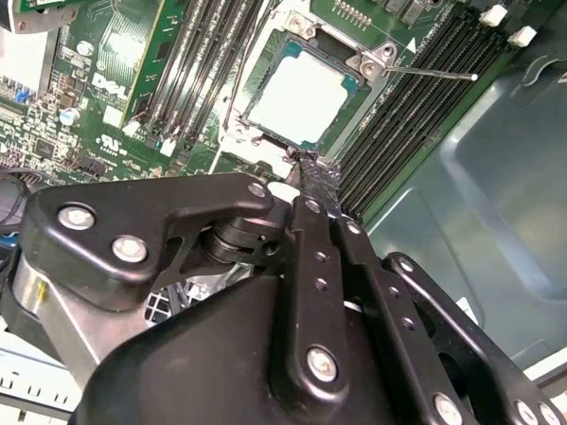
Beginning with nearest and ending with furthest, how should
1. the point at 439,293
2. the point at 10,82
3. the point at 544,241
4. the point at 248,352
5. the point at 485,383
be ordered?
the point at 248,352 → the point at 485,383 → the point at 439,293 → the point at 544,241 → the point at 10,82

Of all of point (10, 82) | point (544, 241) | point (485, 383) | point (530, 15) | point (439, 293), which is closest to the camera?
point (485, 383)

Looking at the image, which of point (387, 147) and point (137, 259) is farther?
point (387, 147)

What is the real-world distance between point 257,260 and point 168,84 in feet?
0.480

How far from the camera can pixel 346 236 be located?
0.402 feet

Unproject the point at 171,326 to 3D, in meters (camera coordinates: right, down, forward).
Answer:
(-0.019, 0.019, 0.064)

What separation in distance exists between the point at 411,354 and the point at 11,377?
0.296 m

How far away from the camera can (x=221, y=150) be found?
0.783ft

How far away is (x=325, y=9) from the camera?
0.635 ft

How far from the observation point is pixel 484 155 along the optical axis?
0.670ft

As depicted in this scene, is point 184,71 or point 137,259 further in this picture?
point 184,71

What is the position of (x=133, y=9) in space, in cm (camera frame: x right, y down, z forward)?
(-7.9, -10.7, 19.5)

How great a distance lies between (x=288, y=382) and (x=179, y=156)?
210 millimetres

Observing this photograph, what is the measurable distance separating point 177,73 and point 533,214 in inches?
7.55

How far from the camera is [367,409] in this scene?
0.067m

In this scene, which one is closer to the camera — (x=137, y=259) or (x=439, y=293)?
(x=137, y=259)

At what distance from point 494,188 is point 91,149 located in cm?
24.1

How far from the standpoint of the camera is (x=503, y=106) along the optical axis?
8.15 inches

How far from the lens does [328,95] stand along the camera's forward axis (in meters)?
0.214

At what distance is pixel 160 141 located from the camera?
225 mm

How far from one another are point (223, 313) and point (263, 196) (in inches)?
1.88

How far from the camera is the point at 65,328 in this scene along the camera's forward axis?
6.6 cm

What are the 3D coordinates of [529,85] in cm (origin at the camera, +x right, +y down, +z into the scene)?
(12.9, -6.6, 19.5)
